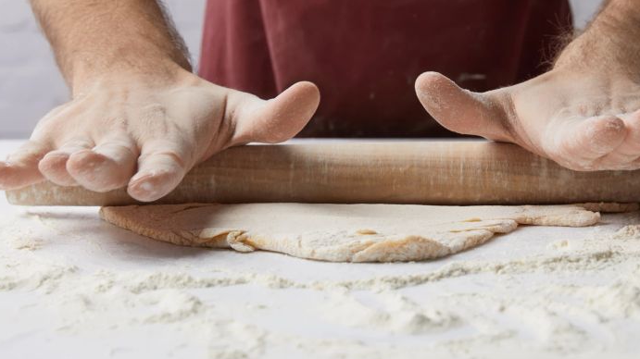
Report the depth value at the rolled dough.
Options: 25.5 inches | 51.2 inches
25.5 inches
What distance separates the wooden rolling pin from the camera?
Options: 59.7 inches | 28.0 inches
28.0 inches
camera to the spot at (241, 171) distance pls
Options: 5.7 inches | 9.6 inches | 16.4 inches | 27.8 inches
27.8 inches
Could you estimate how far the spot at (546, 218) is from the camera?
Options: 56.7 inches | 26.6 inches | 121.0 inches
26.6 inches
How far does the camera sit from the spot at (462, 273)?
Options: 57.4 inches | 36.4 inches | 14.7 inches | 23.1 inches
23.1 inches
